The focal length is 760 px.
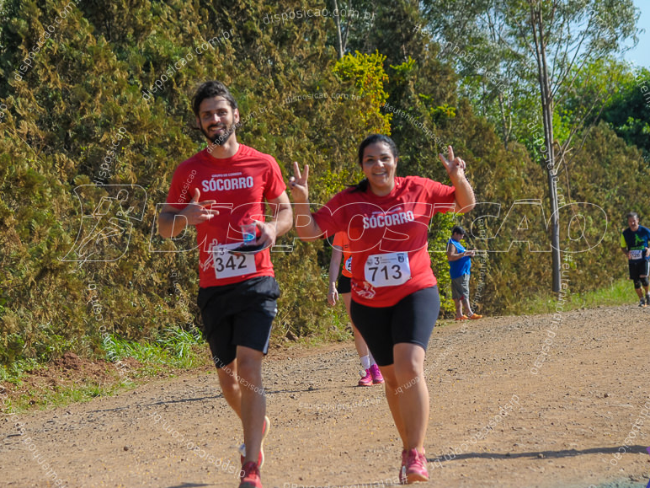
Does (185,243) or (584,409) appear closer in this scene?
(584,409)

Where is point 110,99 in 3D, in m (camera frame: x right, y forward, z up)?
(-3.14, 11.15, 2.11)

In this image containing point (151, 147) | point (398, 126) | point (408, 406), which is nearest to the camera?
point (408, 406)

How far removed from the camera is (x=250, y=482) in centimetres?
429

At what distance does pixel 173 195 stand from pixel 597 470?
3.13 metres

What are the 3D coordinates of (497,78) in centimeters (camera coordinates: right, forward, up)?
(540, 2377, 517)

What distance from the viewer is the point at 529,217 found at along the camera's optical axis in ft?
67.6

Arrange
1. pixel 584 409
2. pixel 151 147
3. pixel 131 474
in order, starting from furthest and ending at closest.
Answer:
pixel 151 147
pixel 584 409
pixel 131 474

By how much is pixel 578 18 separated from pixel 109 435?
17.4m

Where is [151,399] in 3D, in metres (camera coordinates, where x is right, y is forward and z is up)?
(-1.94, 8.47, -1.74)

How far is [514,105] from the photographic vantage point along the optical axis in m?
31.6

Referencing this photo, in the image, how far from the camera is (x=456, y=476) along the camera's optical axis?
454 centimetres

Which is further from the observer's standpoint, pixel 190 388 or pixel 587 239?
pixel 587 239

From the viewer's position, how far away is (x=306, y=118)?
15611 millimetres

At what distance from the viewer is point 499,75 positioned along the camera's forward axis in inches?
929

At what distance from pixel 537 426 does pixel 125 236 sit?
22.4 ft

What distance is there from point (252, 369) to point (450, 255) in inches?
446

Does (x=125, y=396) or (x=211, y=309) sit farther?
(x=125, y=396)

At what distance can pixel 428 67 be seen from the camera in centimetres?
1975

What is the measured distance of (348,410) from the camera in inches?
283

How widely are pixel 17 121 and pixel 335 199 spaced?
756 cm

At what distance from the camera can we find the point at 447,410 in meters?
6.79

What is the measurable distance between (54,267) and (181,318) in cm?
243
